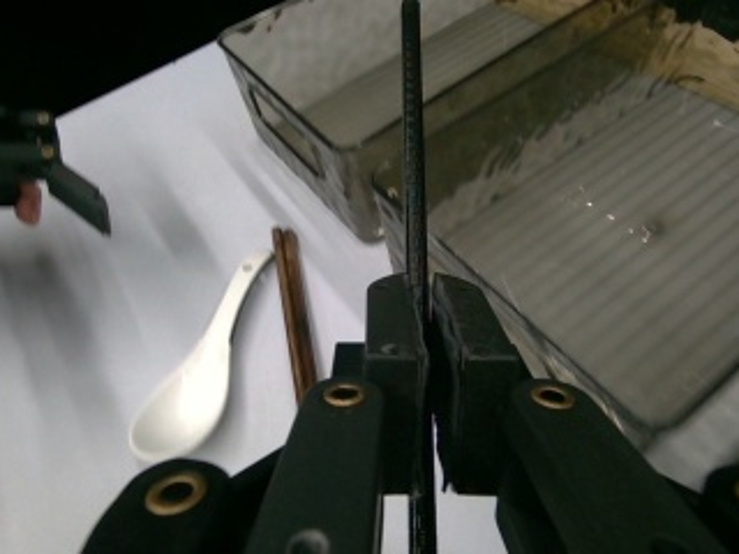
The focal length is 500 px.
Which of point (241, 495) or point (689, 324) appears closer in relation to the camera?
point (241, 495)

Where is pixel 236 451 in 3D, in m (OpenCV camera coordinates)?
(-0.064, 0.084, 0.242)

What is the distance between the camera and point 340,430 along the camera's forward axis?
62mm

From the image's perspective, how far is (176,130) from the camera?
406mm

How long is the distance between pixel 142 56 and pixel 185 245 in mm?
286

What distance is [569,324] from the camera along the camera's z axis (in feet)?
0.818

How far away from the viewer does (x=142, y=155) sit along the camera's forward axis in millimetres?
395

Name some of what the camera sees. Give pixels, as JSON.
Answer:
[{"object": "black chopstick", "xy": [412, 139]}]

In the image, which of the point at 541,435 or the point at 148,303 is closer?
the point at 541,435

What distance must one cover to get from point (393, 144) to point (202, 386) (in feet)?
0.511

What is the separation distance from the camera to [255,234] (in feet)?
1.066

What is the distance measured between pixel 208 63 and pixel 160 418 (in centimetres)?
34.6

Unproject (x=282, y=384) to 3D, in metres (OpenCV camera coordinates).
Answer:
(-0.045, 0.055, 0.258)

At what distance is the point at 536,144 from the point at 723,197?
10.6 centimetres

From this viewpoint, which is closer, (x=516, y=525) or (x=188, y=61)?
(x=516, y=525)

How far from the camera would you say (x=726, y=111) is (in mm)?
316

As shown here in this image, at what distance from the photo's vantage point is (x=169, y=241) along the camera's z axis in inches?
13.19

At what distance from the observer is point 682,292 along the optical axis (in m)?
0.250
